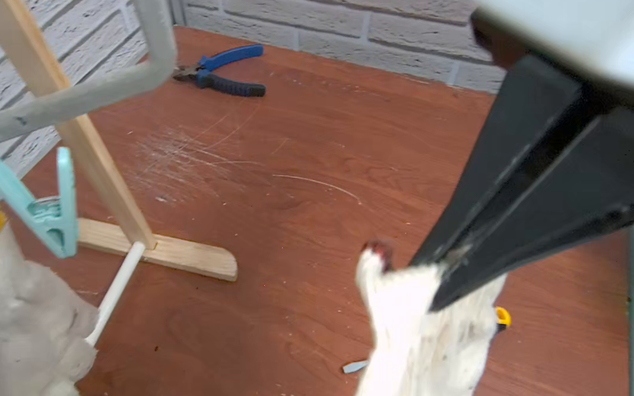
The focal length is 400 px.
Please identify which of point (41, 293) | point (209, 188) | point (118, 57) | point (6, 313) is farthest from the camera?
point (118, 57)

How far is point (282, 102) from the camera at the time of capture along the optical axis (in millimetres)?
610

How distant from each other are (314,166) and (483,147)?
1.287 ft

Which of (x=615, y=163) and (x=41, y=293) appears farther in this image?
(x=41, y=293)

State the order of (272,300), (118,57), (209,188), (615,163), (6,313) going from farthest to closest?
(118,57) > (209,188) > (272,300) > (6,313) > (615,163)

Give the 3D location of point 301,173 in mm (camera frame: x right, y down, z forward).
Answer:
(-24, -27, 523)

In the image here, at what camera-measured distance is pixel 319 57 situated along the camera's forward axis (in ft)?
2.229

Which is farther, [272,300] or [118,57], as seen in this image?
[118,57]

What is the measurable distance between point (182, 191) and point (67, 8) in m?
0.310

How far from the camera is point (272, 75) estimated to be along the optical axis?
0.650 meters

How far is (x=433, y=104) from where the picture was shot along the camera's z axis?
619 millimetres

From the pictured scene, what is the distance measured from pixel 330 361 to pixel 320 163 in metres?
0.246

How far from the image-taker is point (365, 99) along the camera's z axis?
619 millimetres

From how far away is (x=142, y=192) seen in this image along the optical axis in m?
0.487

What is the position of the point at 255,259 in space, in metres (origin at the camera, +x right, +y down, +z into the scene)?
(-0.071, 0.066, 0.437)

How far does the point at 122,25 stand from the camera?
643mm

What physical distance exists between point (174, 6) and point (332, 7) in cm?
29.5

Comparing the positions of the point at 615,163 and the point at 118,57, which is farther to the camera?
the point at 118,57

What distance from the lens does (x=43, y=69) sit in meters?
0.247

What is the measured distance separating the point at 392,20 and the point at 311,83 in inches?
5.97

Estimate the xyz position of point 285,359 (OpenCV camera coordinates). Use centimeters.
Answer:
(-3.2, 14.6, 37.3)

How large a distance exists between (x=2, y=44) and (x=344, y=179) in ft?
1.227

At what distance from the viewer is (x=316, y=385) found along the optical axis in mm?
360
